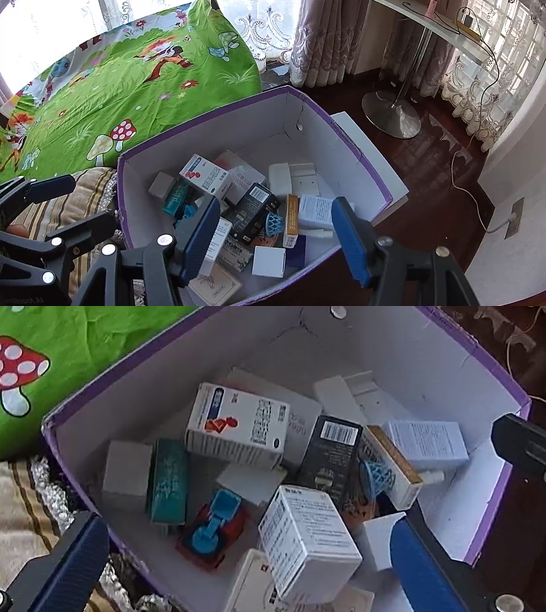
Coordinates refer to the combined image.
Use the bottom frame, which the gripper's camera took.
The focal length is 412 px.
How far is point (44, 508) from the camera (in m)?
0.188
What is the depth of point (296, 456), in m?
0.323
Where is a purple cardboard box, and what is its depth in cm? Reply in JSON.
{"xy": [415, 351], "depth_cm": 37.1}
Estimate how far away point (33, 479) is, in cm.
21.0
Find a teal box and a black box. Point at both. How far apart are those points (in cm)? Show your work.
Teal box: at (170, 481), depth ≈ 29.7 cm
Black box: at (332, 454), depth ≈ 31.1 cm
Gap in the image plane ≈ 12.4 cm
Depth gap = 31.1 - 29.7 = 1.4 cm
Total distance = sqrt(gap in the image plane^2 + depth gap^2) = sqrt(12.4^2 + 1.4^2) = 12.5 cm
